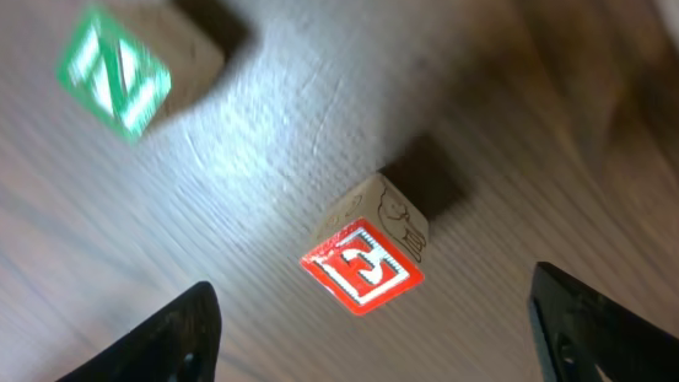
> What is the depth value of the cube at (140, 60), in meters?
0.112 m or so.
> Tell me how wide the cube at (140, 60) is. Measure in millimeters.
Approximately 43 mm.
